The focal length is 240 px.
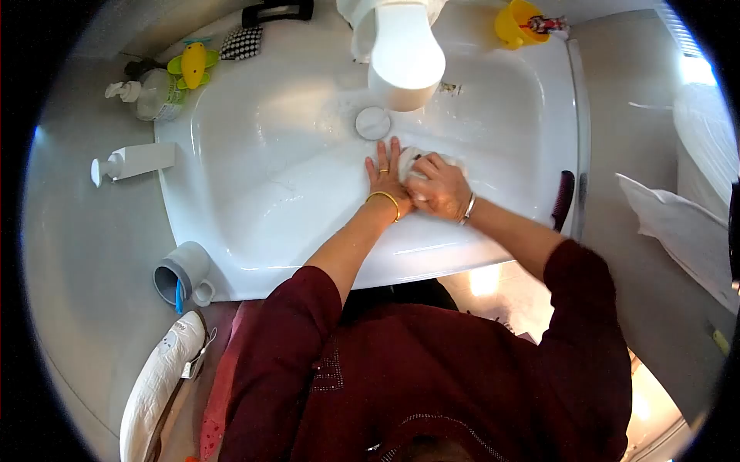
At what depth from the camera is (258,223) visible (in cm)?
42.2

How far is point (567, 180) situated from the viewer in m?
0.367

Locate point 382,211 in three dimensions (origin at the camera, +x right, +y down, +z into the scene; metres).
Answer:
(-0.002, -0.034, 0.363)

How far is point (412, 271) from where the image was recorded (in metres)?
0.394

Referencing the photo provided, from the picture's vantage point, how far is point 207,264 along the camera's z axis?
0.341 metres

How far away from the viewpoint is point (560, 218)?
396 millimetres

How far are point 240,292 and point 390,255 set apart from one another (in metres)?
0.290

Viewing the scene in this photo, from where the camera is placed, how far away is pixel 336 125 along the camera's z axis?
16.76 inches

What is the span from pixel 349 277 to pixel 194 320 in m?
0.267

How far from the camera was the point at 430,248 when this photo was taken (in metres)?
0.392

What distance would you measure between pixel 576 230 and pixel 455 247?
11.72 inches

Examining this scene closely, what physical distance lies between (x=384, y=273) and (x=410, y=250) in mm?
58

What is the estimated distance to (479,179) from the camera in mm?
457

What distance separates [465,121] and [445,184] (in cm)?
18.2

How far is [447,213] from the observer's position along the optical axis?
381 mm

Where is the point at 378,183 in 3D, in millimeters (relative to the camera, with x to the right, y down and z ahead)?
(-11, -92, 433)

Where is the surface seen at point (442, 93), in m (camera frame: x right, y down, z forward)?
(0.119, -0.288, 0.418)

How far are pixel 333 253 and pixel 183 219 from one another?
29.7 cm
